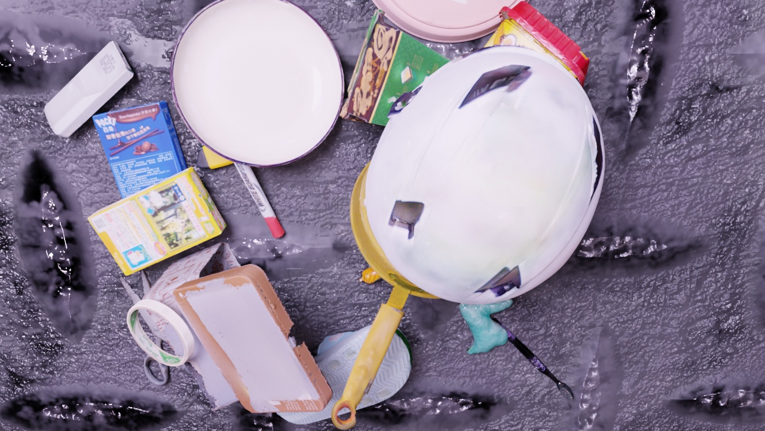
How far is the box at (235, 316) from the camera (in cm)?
65.2
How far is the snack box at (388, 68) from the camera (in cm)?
61.1
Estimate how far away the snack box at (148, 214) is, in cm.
67.7
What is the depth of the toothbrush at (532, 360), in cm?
79.8
